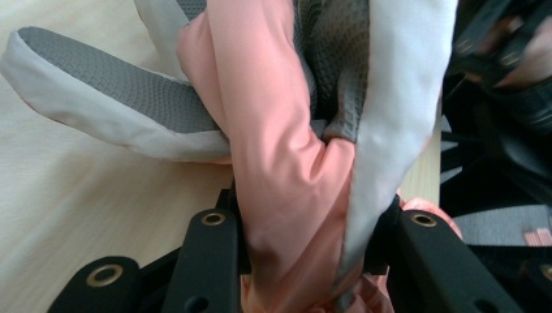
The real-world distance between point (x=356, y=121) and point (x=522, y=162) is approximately 0.32 metres.
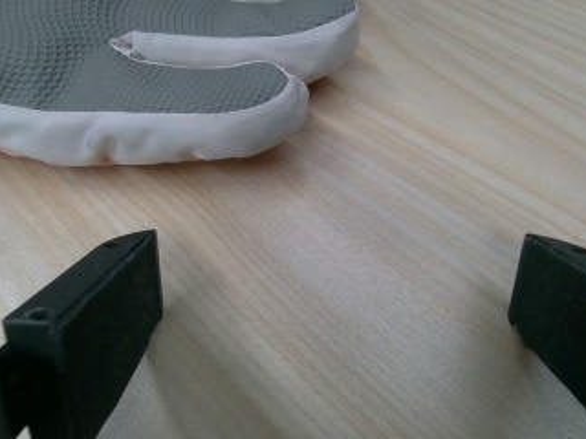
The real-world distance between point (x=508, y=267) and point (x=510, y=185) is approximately 0.03 metres.
